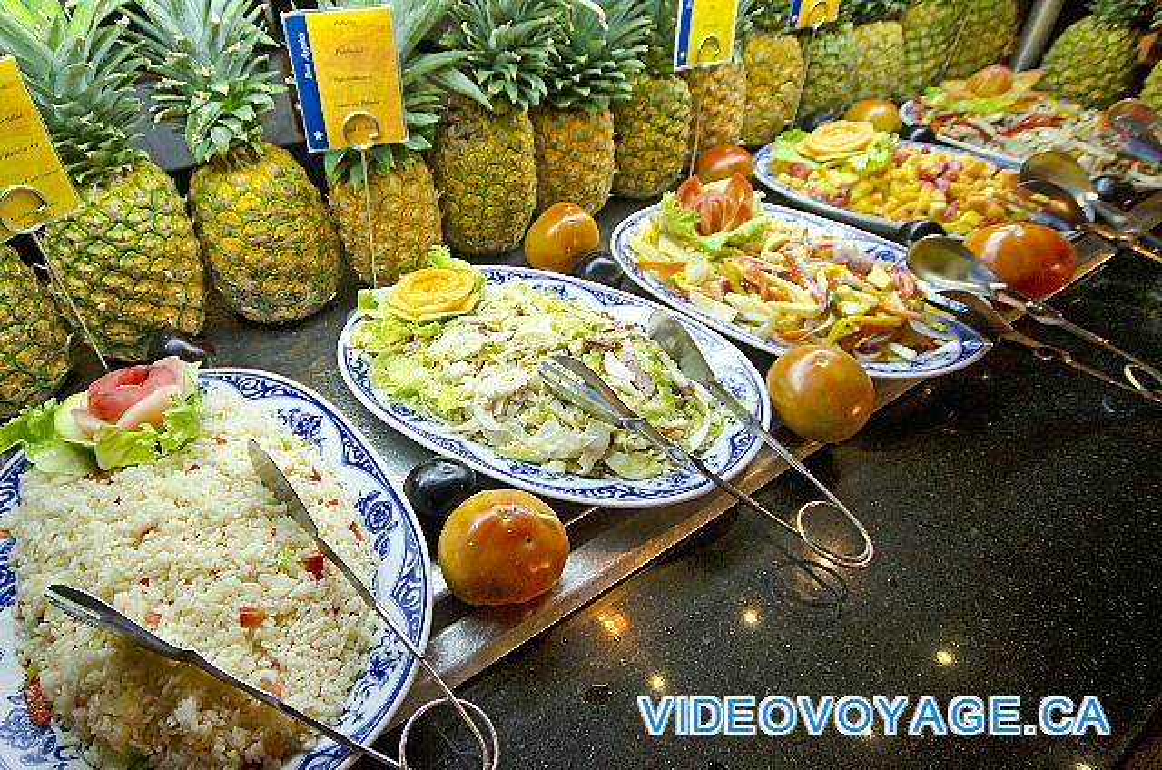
The range from the camera to the white plate with blue pattern at (574, 483) is 24 inches.
The range from the camera to the red tomato at (502, 549) is 21 inches.
The range from the camera to point (1041, 445) is 28 inches.
The range from the camera to the stainless steel tongs at (634, 422) is 24 inches.
